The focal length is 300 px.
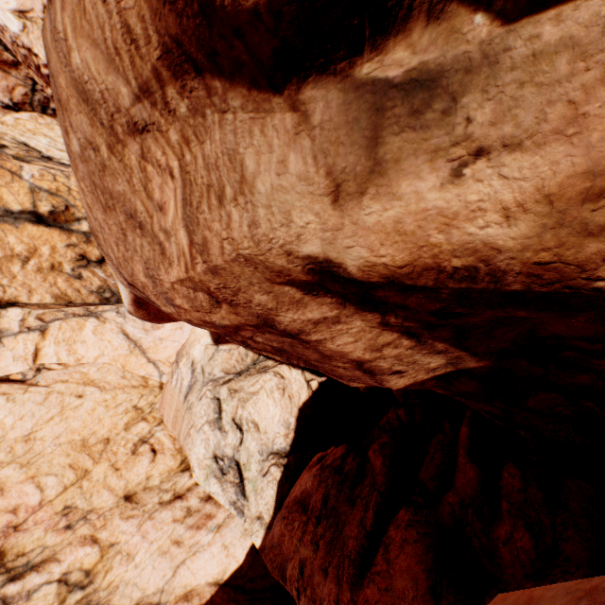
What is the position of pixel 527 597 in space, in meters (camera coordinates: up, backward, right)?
(-1.93, -1.98, 1.47)

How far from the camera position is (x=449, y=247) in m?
2.24

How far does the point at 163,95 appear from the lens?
305 centimetres

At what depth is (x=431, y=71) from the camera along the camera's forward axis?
2.07 m

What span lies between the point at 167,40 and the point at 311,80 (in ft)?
4.55

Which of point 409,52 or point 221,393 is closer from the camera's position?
point 409,52

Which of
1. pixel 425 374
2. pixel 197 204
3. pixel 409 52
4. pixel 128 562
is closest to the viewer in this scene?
pixel 409 52

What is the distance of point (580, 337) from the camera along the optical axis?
2949 mm

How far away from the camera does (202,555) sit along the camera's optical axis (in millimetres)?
11555

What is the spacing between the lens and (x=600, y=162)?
1618 mm

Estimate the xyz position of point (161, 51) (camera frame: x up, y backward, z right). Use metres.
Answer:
(2.23, -2.69, -1.26)

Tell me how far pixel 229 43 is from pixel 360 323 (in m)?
3.22

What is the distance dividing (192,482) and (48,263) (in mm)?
17469

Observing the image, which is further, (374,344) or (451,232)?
(374,344)

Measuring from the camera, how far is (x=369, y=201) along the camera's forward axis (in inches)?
92.0

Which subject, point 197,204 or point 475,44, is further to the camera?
point 197,204

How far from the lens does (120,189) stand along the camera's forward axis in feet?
13.3

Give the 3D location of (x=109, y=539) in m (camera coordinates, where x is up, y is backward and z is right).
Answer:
(-9.67, -12.35, -7.89)

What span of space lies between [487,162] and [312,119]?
1.34 m

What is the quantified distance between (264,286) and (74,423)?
55.9ft

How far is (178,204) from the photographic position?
3.64 meters

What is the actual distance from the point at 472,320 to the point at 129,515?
15992 mm

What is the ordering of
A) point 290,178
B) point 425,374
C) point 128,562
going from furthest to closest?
point 128,562 → point 425,374 → point 290,178
